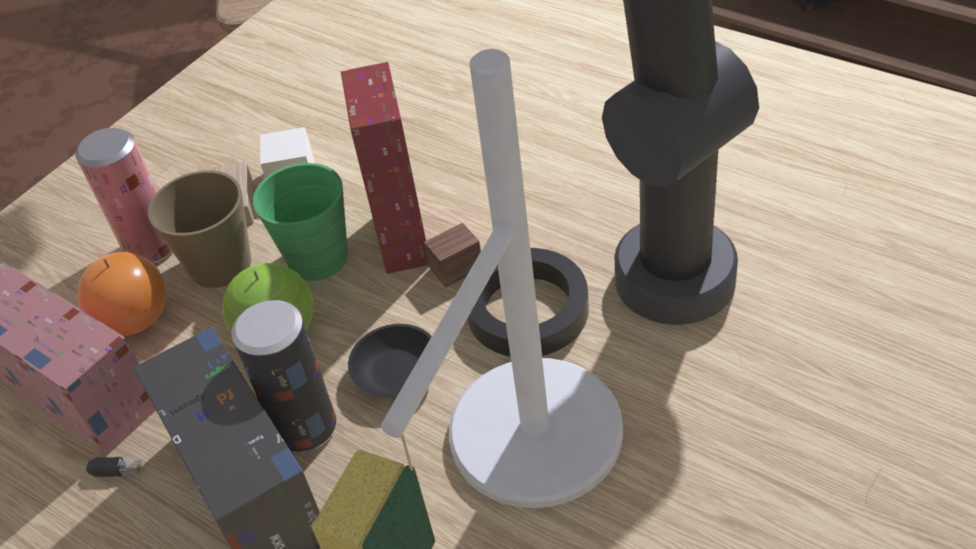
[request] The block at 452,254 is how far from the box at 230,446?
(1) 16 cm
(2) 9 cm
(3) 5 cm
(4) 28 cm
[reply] 4
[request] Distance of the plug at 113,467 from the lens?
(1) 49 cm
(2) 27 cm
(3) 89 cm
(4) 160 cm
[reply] 3
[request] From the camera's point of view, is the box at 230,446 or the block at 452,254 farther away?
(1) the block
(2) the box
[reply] 1
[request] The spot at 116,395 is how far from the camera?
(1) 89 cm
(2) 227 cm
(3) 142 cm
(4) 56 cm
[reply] 1
